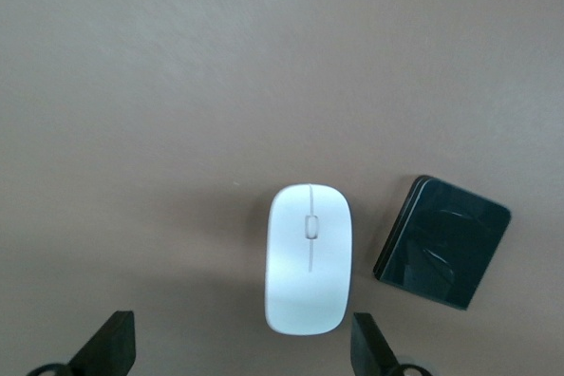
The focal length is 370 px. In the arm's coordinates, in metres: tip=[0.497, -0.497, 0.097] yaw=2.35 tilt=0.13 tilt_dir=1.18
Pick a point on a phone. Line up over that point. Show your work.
Phone: pixel (442, 254)
Where the gripper would land: (245, 237)
Offset right in the picture ≈ 0.139 m
Offset up in the picture ≈ -0.010 m
Picture right, in the arm's axes = (cos(yaw), sin(yaw)) = (cos(2.35), sin(2.35)) = (-0.703, 0.711)
Picture up, in the arm's axes = (-sin(yaw), cos(yaw)) = (-0.711, -0.703)
Move = offset right * picture right + offset up * picture up = 0.139 * (-0.703, 0.711) + (-0.010) * (-0.711, -0.703) = (-0.091, 0.106) m
Target = tip + move = (0.497, -0.497) + (-0.091, 0.106) = (0.406, -0.391) m
Distance to move = sqrt((-0.091)^2 + 0.106^2) = 0.140 m
Already lined up (within 0.02 m)? 0.140 >= 0.02, so no
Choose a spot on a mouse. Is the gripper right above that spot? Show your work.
Mouse: pixel (307, 258)
Where the gripper would land: (245, 237)
Offset right in the picture ≈ 0.042 m
Offset up in the picture ≈ -0.009 m
Picture right, in the arm's axes = (cos(yaw), sin(yaw)) = (cos(2.35), sin(2.35)) = (-0.703, 0.711)
Picture up, in the arm's axes = (-sin(yaw), cos(yaw)) = (-0.711, -0.703)
Move = offset right * picture right + offset up * picture up = 0.042 * (-0.703, 0.711) + (-0.009) * (-0.711, -0.703) = (-0.023, 0.036) m
Target = tip + move = (0.497, -0.497) + (-0.023, 0.036) = (0.474, -0.461) m
Distance to move = sqrt((-0.023)^2 + 0.036^2) = 0.043 m
Lined up (within 0.02 m)? 0.043 >= 0.02, so no
